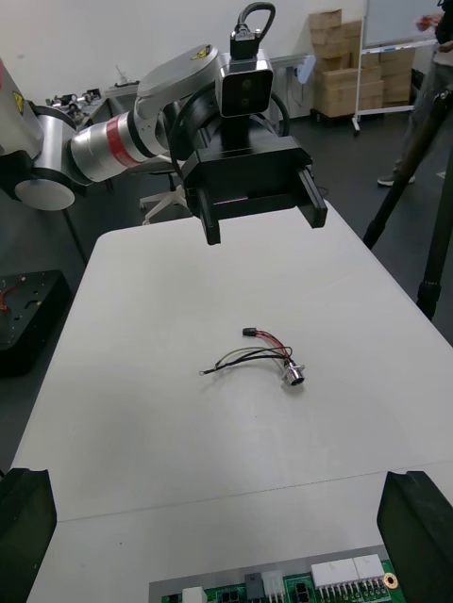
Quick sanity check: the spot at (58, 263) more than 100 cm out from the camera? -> yes
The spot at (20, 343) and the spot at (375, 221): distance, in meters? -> Approximately 1.614 m.
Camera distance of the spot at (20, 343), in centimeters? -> 173.5 cm or so.
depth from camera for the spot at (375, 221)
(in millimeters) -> The spot at (375, 221) sits about 1255 mm away.
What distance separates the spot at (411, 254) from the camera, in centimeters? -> 231.3 cm from the camera.
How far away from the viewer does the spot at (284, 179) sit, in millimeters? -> The depth is 338 mm.
